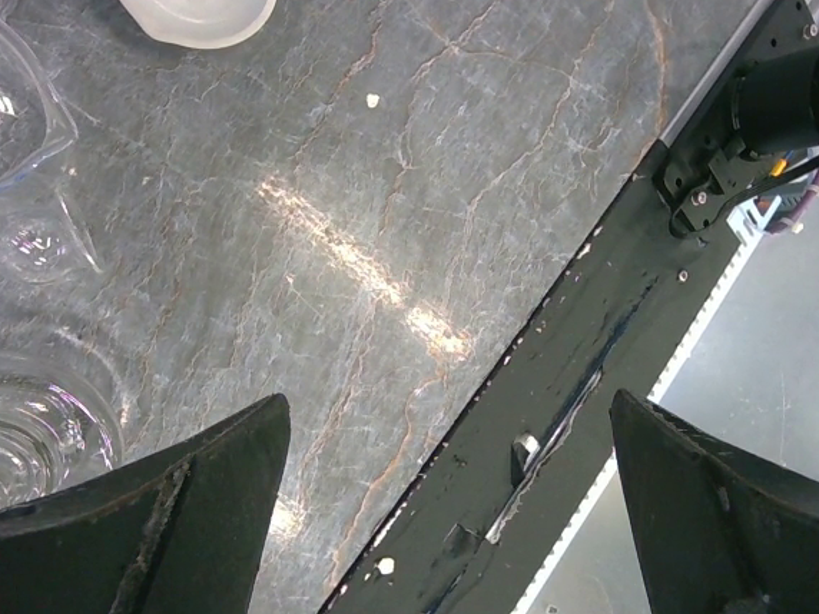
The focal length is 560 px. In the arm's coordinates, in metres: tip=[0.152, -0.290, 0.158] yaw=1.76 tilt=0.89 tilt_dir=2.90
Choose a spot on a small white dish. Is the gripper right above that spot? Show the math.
Small white dish: at (205, 19)
Going straight down, the gripper lands at: (314, 347)
Error right in the picture ≈ -0.047 m
Error up in the picture ≈ 0.139 m
Picture right, in the arm's axes = (cos(yaw), sin(yaw)) = (cos(1.76), sin(1.76)) = (-0.188, 0.982)
Picture up, in the arm's axes = (-sin(yaw), cos(yaw)) = (-0.982, -0.188)
Move = error right × picture right + error up × picture up = -0.047 × (-0.188, 0.982) + 0.139 × (-0.982, -0.188) = (-0.128, -0.072) m
Target = tip + move = (0.152, -0.290) + (-0.128, -0.072) = (0.024, -0.362) m
Length of the move = √((-0.128)² + (-0.072)²) = 0.147 m
Lined up (within 0.02 m)? 0.147 ≥ 0.02, so no
